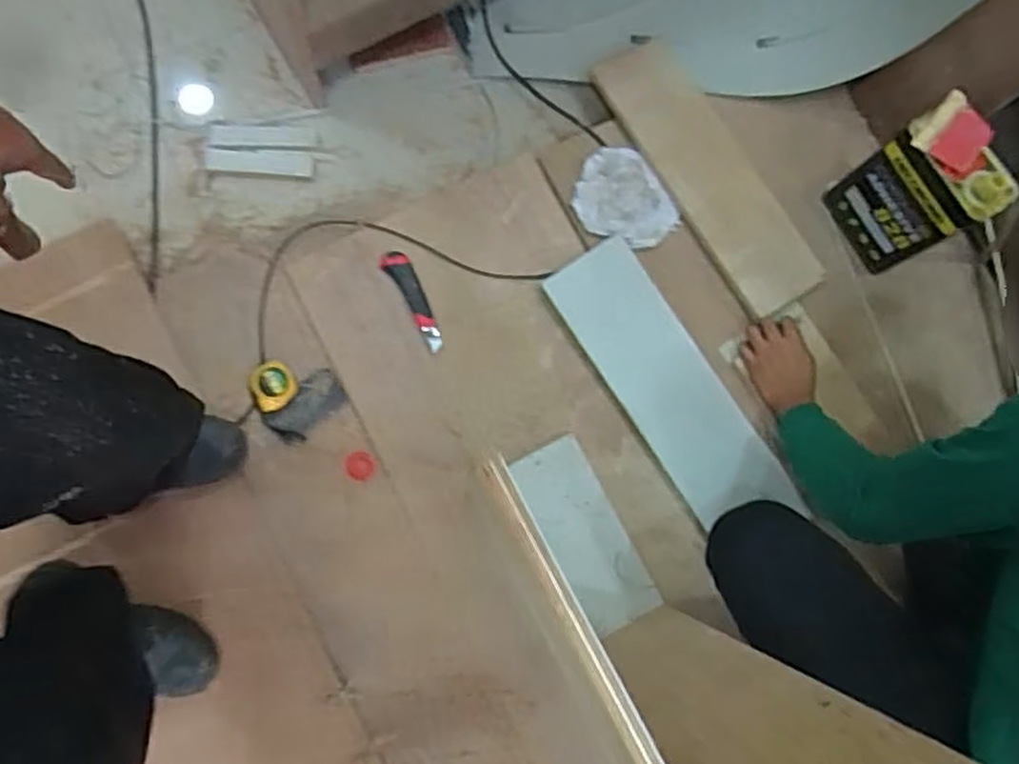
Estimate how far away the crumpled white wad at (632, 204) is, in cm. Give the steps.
Edge pixels: (587, 157), (655, 247)
Actual size across the view ≈ 18.5 cm
Apparent size = √((655 − 587)² + (247 − 157)²) = 113 px
Focal length ≈ 750 px
Depth = focal length × actual size ÷ apparent size = 750 × 18.5 ÷ 113 = 122.8 cm
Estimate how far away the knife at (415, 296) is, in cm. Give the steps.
Edge pixels: (387, 252), (443, 345)
Actual size across the view ≈ 17.0 cm
Apparent size = √((443 − 387)² + (345 − 252)²) = 109 px
Depth = focal length × actual size ÷ apparent size = 750 × 17.0 ÷ 109 = 117.0 cm
